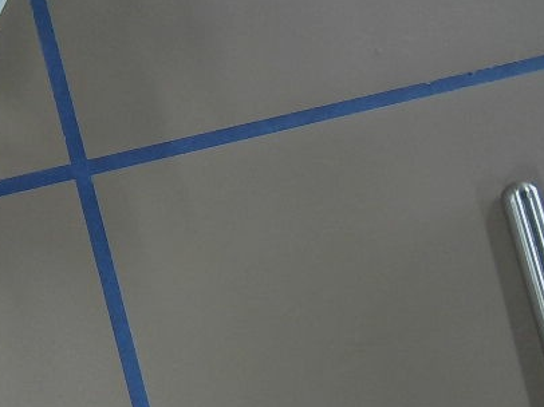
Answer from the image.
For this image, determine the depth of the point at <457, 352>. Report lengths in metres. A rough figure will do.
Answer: 0.41
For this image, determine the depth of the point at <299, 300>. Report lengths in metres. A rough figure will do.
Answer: 0.40
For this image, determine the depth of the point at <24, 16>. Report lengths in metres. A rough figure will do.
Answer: 0.39
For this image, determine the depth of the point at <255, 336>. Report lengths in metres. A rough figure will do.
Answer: 0.39
